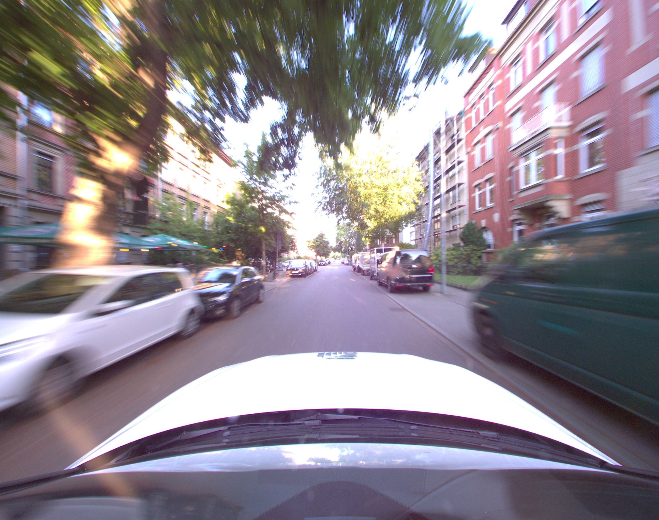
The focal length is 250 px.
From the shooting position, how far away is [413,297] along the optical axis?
9.78 meters

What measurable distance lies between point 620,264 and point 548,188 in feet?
47.6

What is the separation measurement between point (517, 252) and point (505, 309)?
780mm

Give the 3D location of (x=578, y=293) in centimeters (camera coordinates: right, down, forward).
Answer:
(233, 33, 235)

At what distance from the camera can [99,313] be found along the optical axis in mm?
3233

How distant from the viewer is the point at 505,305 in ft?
10.9

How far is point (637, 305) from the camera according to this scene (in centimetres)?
187

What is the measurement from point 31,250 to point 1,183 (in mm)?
3130

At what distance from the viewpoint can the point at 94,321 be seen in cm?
311

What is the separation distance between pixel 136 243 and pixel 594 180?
1819cm

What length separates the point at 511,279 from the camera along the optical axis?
3328mm

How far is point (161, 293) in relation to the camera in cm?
436

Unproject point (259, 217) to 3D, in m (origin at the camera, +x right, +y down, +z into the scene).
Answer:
(-5.50, -3.01, 18.15)

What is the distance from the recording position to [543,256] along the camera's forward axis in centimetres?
280

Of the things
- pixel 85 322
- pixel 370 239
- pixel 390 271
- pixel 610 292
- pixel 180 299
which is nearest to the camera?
pixel 610 292

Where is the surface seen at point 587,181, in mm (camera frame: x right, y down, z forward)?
(12106, -3641, 11790)

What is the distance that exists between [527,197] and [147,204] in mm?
18011

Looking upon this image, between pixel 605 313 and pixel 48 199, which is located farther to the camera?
pixel 48 199

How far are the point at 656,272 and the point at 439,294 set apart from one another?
8889mm

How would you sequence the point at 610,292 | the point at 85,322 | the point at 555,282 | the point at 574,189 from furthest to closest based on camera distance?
the point at 574,189 > the point at 85,322 > the point at 555,282 > the point at 610,292

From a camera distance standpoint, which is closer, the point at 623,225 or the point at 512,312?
the point at 623,225

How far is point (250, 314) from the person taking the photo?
23.4 ft
